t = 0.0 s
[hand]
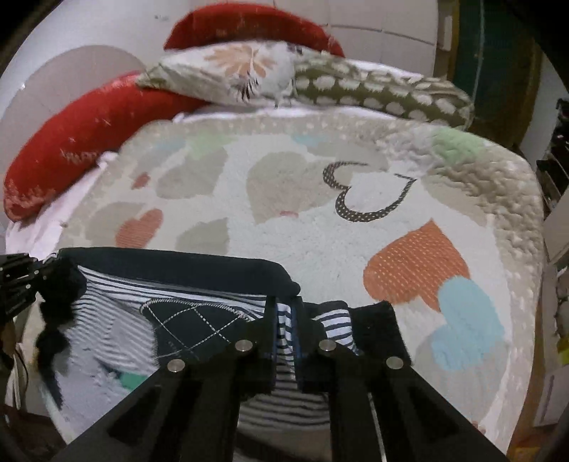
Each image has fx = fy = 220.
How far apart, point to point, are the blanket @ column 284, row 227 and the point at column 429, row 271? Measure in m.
about 0.156 m
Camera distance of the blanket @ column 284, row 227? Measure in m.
about 0.231 m
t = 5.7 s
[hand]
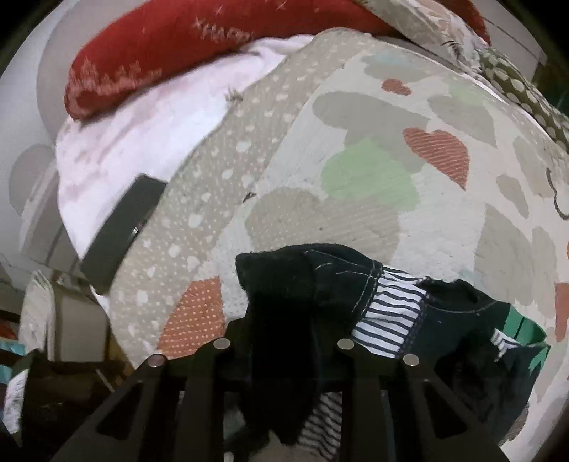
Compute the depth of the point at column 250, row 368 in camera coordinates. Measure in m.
about 0.069 m
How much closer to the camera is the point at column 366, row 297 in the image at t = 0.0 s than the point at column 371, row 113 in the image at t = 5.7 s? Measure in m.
0.038 m
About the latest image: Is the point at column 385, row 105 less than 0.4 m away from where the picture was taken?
yes
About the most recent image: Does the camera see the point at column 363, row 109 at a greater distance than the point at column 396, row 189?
yes
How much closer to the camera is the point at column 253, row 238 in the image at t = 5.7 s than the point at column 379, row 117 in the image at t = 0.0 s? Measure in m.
0.143 m
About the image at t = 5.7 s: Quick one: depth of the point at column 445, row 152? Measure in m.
about 0.182 m
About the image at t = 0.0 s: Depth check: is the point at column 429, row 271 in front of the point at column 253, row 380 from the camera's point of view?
no
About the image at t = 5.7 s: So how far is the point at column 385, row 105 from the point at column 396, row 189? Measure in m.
about 0.136 m
